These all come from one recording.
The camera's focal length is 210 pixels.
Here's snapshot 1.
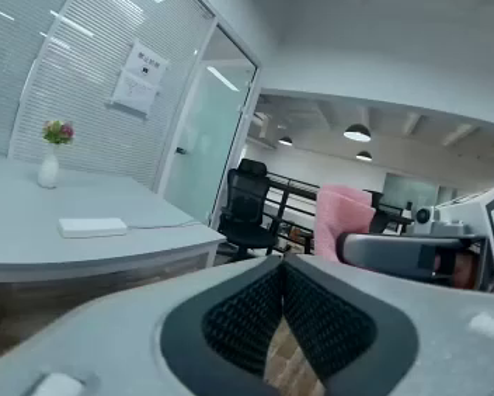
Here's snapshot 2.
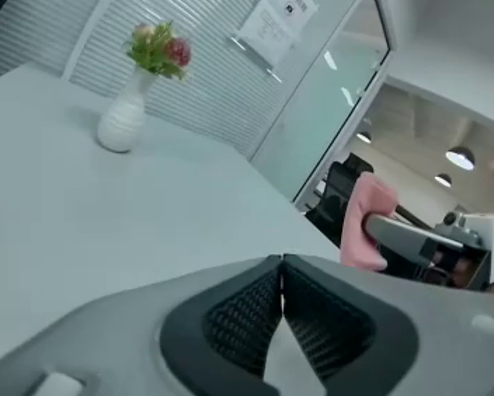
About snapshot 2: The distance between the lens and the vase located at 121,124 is 0.45 metres.
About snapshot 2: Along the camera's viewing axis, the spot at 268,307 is 0.10 metres out.
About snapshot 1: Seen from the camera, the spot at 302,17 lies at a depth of 2.35 metres.
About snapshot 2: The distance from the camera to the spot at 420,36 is 1.48 metres.
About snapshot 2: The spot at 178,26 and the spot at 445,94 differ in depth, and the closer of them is the spot at 178,26.
